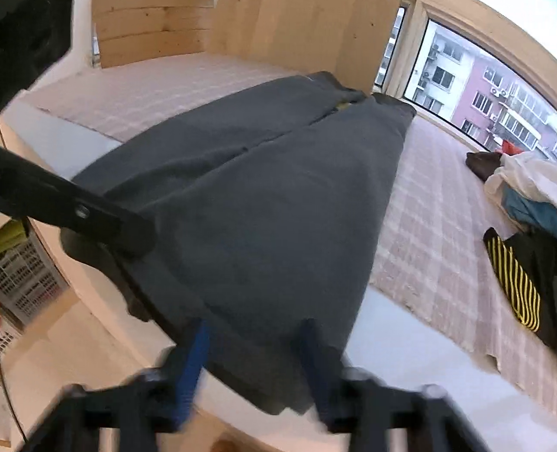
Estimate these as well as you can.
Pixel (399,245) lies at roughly 20.1 centimetres from the camera.
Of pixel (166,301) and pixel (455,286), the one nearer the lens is pixel (166,301).
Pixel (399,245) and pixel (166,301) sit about 17.6 centimetres from each other.
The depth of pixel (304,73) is 65.1 centimetres.
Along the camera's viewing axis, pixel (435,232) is 22.9 centimetres out.
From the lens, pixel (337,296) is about 14.2 centimetres away.
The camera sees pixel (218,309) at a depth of 12.2 centimetres.
